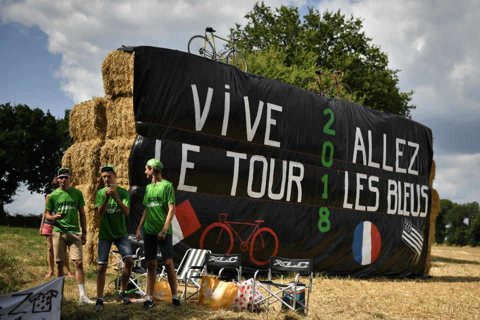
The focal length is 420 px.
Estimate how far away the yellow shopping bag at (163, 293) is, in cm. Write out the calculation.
Edge pixels: (163, 281), (163, 302)
Physical size ~ 30.1 cm
Size in pixels = 302 - 281 = 21 px
Depth = focal length * physical size / size in pixels = 420 * 30.1 / 21 = 602.0 cm
